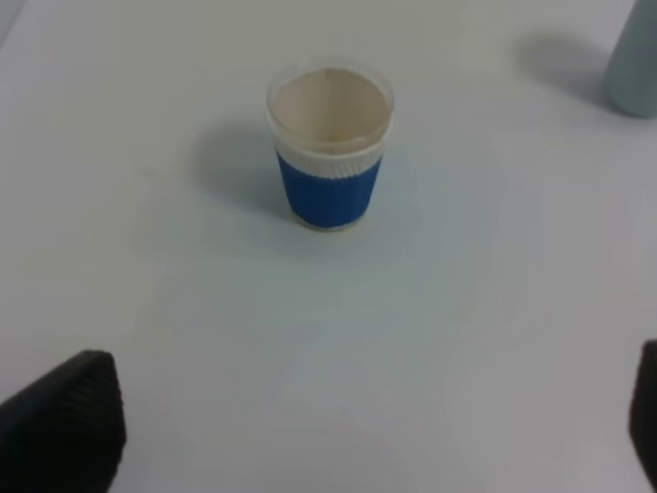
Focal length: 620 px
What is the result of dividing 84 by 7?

Twelve

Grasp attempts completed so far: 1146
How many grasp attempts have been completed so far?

A total of 1146 grasp attempts have been completed so far.

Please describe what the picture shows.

The picture shows a white cup with a blue band standing on a pale surface, with part of a grey-green object at the upper right and dark gripper fingers at the lower left and right edges.

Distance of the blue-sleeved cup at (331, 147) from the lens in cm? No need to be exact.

Approx. 34 centimetres.

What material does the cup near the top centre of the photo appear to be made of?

Paper or thin card

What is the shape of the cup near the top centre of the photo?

It is a round, tapered form that is wider at the rim than at the base.

